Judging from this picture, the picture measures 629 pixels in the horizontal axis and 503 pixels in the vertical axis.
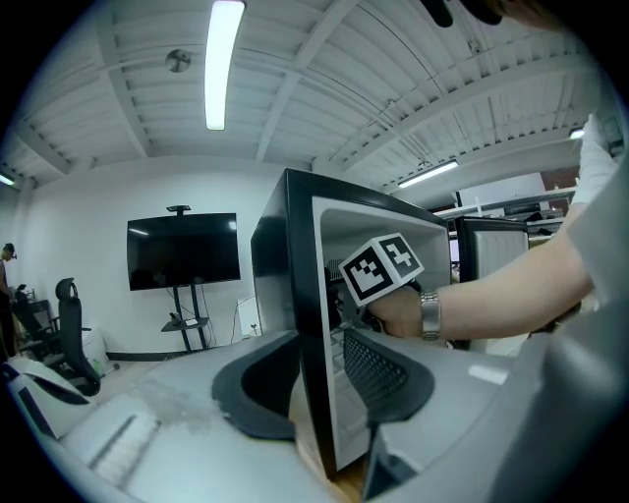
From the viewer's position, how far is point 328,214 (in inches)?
5.40

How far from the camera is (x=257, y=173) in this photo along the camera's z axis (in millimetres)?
1981

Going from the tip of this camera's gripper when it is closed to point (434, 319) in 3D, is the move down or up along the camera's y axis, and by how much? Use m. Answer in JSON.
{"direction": "down", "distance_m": 0.024}

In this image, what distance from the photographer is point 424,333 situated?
0.153m

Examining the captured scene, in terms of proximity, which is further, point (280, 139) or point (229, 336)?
point (280, 139)

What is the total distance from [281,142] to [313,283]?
2.553 m

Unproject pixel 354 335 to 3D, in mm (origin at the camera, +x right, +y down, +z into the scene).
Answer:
(21, 50, 86)

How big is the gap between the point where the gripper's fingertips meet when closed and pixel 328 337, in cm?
1.6

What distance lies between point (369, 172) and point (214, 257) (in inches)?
123.46

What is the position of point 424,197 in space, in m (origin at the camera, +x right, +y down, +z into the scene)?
(2.739, -1.547, 3.319)

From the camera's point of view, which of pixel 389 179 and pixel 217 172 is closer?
pixel 217 172

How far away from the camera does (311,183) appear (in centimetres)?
11.3

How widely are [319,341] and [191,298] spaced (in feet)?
6.693

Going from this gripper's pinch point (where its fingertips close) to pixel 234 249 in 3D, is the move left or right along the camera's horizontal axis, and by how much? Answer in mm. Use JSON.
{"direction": "left", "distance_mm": 896}

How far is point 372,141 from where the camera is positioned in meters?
1.919

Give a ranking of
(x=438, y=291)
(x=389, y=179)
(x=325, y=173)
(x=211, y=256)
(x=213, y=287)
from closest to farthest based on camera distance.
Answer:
(x=438, y=291)
(x=211, y=256)
(x=213, y=287)
(x=325, y=173)
(x=389, y=179)

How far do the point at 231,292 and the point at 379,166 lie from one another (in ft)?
10.996

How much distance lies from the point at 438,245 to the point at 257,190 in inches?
89.26

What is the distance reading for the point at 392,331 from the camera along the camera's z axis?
0.186m

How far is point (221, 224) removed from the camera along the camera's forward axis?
1352mm

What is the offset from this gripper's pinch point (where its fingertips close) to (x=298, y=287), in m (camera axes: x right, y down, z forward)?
(-0.025, -0.029, 0.002)

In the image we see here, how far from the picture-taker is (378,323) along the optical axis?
19.6 cm

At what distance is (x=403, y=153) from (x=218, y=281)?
3384 millimetres

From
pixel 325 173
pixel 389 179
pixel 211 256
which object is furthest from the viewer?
pixel 389 179

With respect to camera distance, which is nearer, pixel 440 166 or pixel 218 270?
pixel 218 270

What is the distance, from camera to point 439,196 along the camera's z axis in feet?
9.962

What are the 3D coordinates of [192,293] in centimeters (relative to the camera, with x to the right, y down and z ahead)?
(-144.8, 42.0, 133.9)
